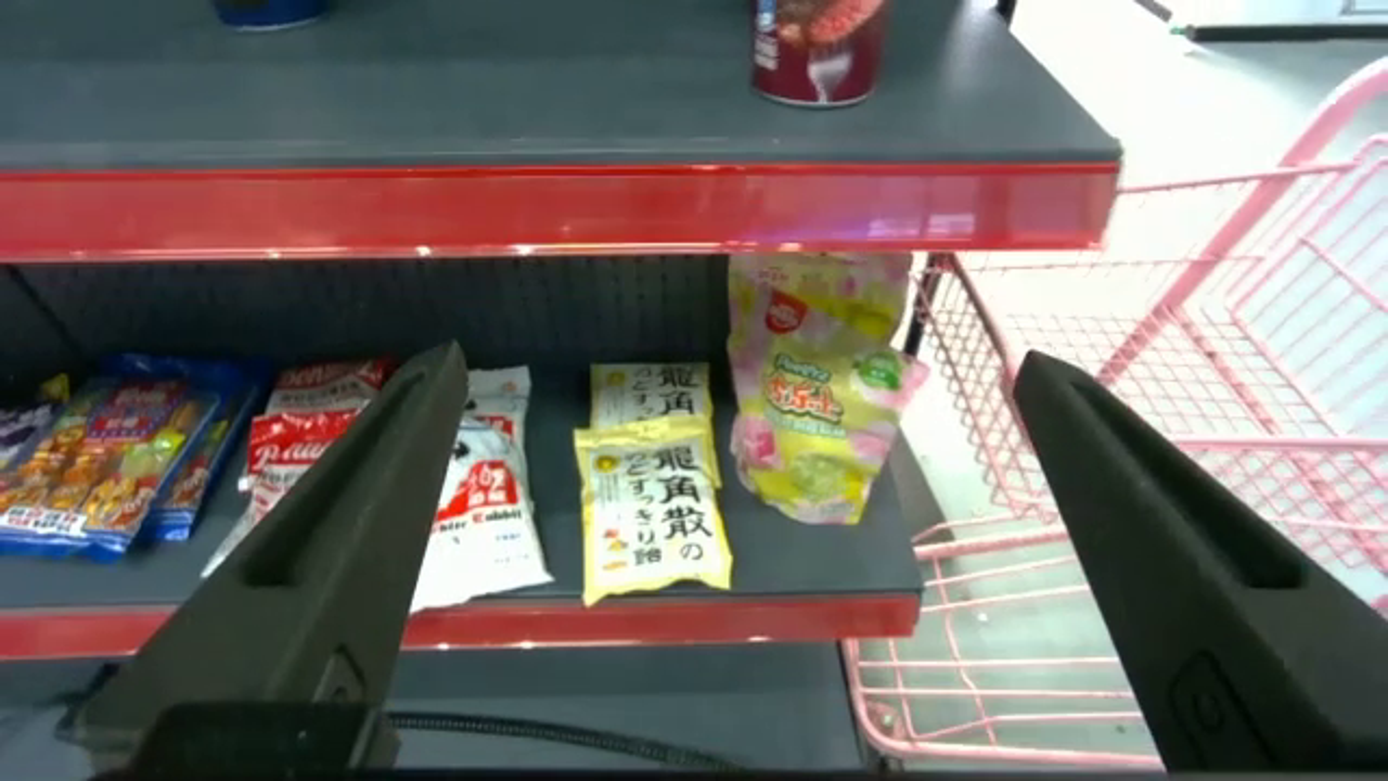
Operator: Does the right side of the frame lie nearer to the cart than the left side does?
A. no B. yes
Robot: B
Operator: Would you need to subtract from the cart's x-coordinate to reach the centre's x?
A. no B. yes
Robot: B
